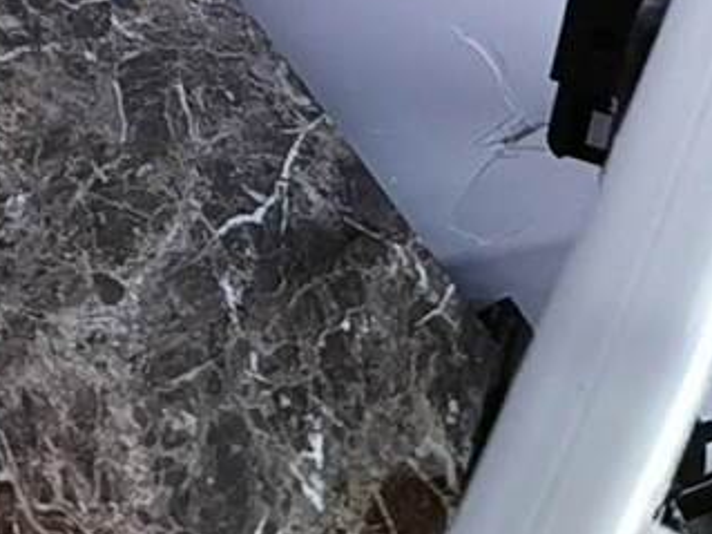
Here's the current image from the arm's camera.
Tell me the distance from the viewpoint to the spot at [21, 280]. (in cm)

Roughly 29.3 cm from the viewpoint.

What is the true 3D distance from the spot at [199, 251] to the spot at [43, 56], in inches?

They're about 5.1 in apart.

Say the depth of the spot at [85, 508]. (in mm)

Maybe 267 mm.

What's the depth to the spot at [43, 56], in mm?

Close to 359 mm.

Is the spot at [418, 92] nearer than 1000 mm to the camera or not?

Yes

